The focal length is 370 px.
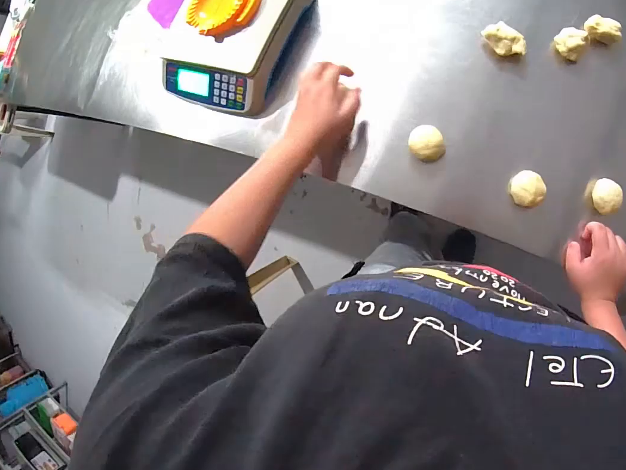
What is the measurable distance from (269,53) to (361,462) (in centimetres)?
51.5

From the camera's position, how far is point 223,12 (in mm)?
465

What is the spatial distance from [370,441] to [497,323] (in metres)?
0.11

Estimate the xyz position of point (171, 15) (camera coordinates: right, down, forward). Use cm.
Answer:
(-30.3, -43.1, 59.3)

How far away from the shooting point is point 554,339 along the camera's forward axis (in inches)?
6.83

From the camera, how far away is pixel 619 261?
1.124 ft

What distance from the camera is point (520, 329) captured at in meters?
0.19

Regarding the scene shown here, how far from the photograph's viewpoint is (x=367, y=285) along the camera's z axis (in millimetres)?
202

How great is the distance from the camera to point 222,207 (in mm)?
392

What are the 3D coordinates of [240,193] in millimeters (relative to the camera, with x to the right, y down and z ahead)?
(-80, -46, 398)

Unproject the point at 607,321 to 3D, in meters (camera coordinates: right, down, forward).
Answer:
(0.373, 0.104, 0.348)

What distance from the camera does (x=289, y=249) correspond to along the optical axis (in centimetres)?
143.0

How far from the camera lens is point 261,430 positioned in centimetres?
13.8

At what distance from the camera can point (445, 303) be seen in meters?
0.19
